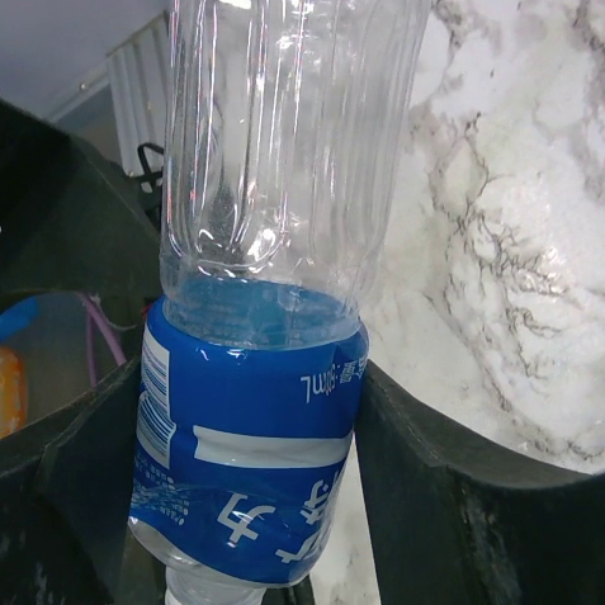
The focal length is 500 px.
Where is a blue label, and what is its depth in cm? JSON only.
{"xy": [245, 430], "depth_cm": 10.6}
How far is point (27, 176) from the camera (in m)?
0.194
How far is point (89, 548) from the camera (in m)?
0.093
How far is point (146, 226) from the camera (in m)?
0.179
